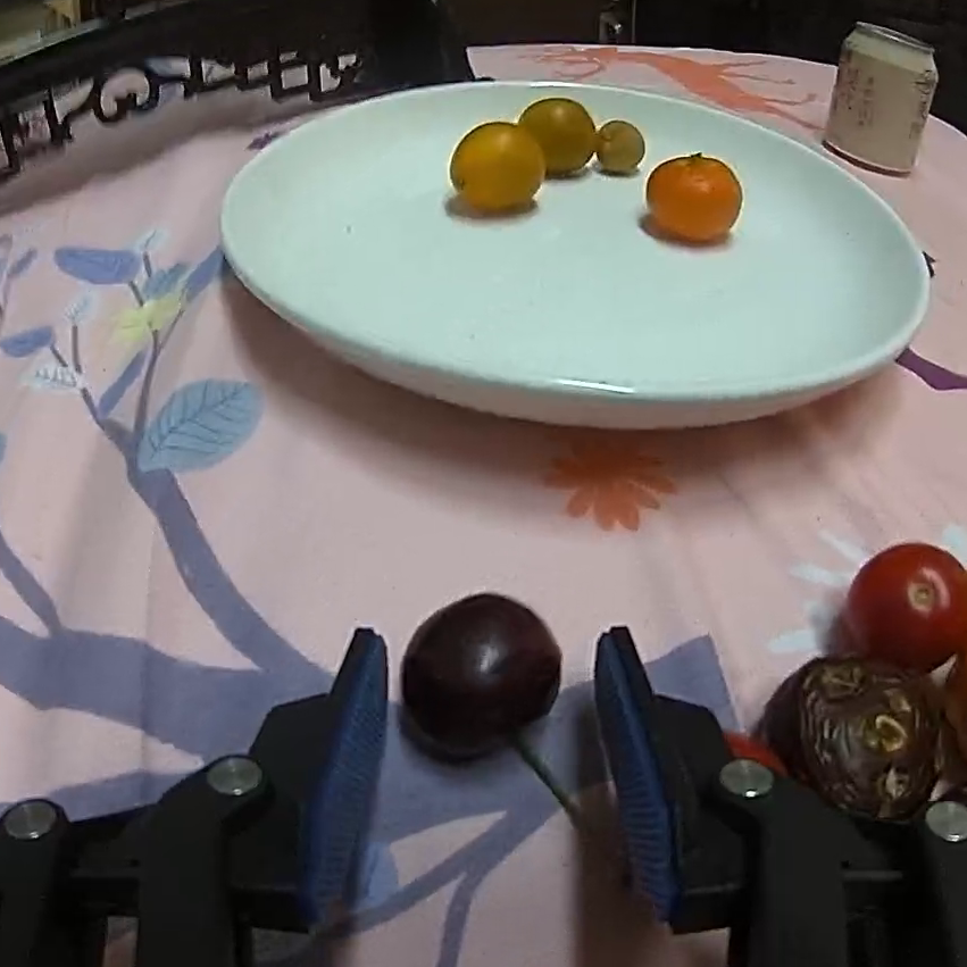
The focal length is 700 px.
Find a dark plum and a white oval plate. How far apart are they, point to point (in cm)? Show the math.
Dark plum: at (480, 672), depth ≈ 11.1 cm
White oval plate: at (549, 313), depth ≈ 21.9 cm
Gap in the image plane ≈ 8.5 cm
Depth gap = 21.9 - 11.1 = 10.8 cm
Total distance = sqrt(gap in the image plane^2 + depth gap^2) = sqrt(8.5^2 + 10.8^2) = 13.7 cm
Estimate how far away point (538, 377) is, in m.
0.147
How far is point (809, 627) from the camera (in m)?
0.147
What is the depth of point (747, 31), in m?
0.918
